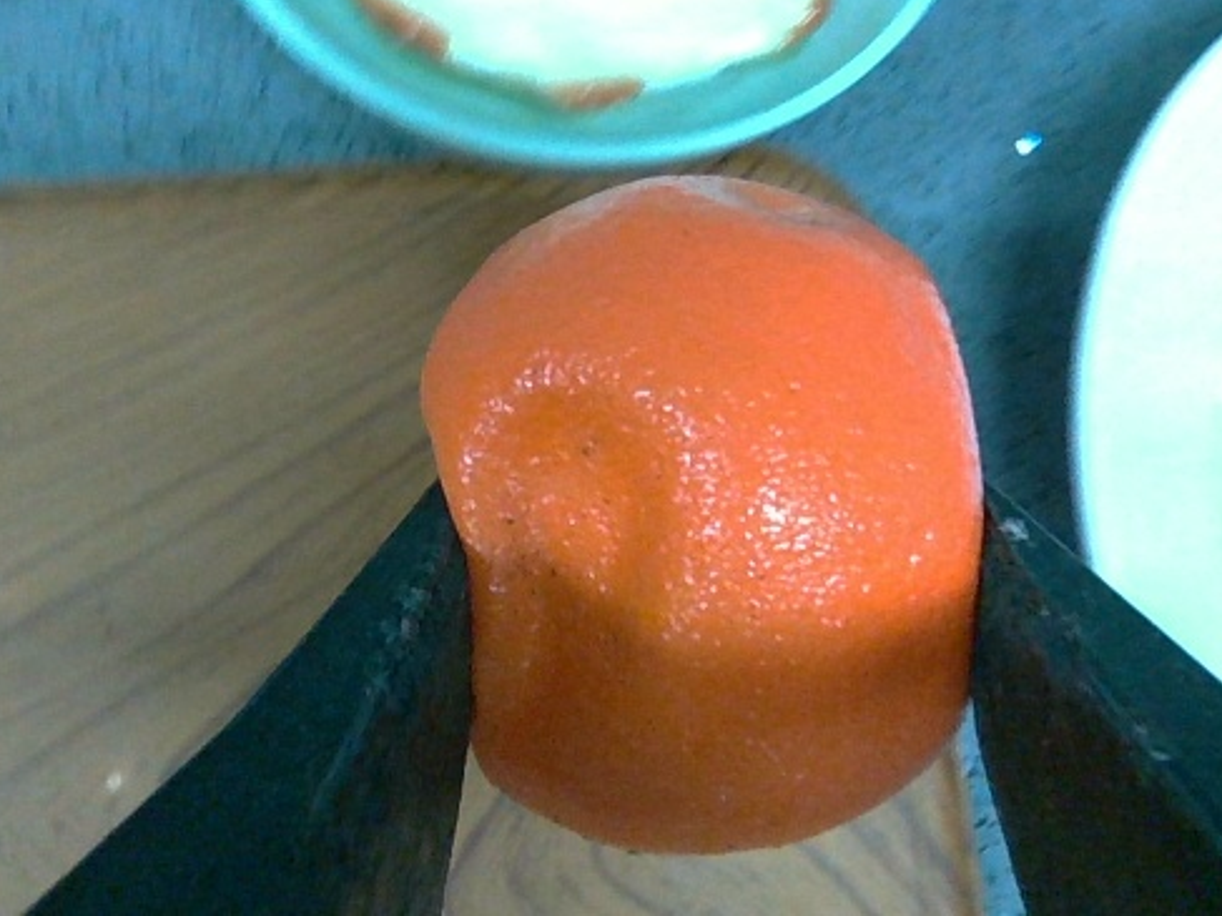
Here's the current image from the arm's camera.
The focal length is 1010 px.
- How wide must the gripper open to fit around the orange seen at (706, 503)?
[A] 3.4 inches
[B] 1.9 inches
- [B]
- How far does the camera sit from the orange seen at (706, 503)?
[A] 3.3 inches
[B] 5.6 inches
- [A]
